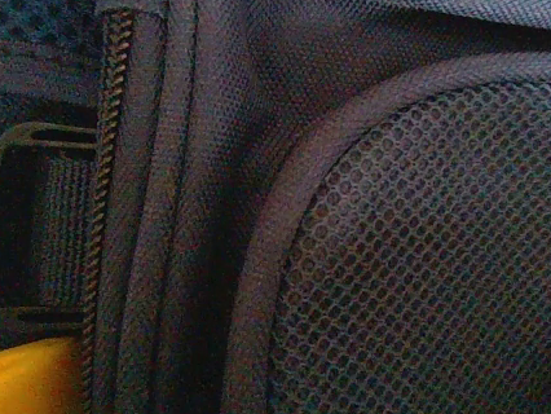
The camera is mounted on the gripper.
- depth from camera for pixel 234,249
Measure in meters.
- About 0.098 m.
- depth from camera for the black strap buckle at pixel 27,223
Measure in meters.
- About 0.101 m.
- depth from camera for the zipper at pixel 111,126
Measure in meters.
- About 0.088 m.
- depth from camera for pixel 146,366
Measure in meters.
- About 0.091 m.
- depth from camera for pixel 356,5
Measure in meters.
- About 0.096 m.
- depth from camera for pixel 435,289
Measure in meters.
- About 0.091 m.
